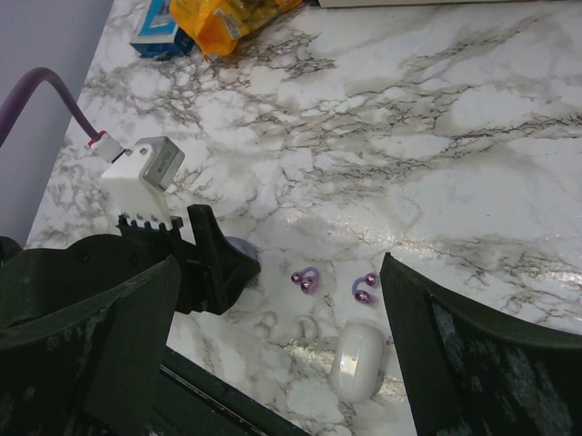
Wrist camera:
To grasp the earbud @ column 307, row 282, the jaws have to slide right.
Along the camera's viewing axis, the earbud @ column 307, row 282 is 13.9 inches out.
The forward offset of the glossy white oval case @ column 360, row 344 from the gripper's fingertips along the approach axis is 1.3 inches.
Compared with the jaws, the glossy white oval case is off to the right.
